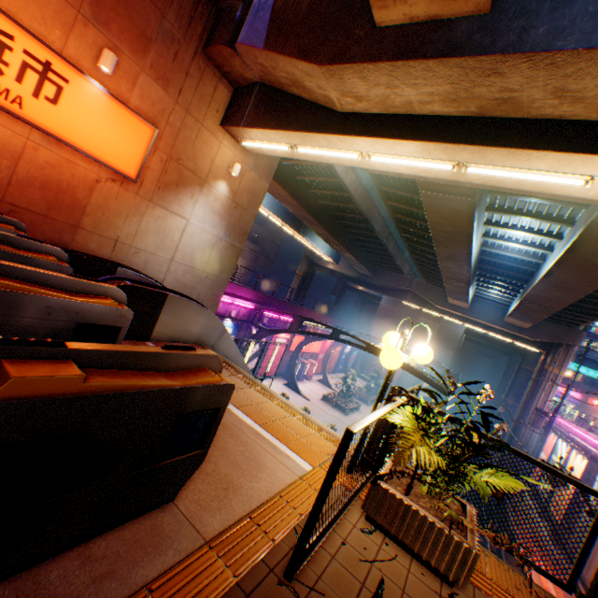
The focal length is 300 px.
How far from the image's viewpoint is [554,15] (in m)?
4.56

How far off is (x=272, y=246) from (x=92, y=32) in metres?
46.9

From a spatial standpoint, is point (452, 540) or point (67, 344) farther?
point (452, 540)

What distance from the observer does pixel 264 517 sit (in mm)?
2695

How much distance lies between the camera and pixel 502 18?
194 inches

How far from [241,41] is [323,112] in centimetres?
295

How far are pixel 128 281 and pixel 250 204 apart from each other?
8.21 meters

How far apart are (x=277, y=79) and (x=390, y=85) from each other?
3.86 metres

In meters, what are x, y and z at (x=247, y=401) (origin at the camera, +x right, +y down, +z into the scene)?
(-0.86, 1.70, 4.96)

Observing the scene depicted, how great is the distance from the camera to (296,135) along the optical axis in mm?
8672

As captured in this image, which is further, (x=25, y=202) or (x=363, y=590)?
(x=25, y=202)

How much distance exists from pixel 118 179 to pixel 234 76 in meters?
5.01

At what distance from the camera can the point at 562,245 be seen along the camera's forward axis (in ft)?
41.5

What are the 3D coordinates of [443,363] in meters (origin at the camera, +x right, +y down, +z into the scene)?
(20.19, 9.08, 41.81)

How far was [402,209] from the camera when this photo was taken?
19.2 metres

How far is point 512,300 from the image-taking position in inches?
1076

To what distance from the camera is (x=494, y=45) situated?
16.1ft

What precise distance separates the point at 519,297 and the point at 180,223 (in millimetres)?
24359

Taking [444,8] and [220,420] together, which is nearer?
[220,420]

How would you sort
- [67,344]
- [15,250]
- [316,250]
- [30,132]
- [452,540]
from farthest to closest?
[316,250]
[30,132]
[15,250]
[452,540]
[67,344]

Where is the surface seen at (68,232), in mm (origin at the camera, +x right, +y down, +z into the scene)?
(-6051, -1755, 7855)

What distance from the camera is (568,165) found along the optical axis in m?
5.64

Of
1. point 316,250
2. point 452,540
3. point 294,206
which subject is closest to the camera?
point 452,540
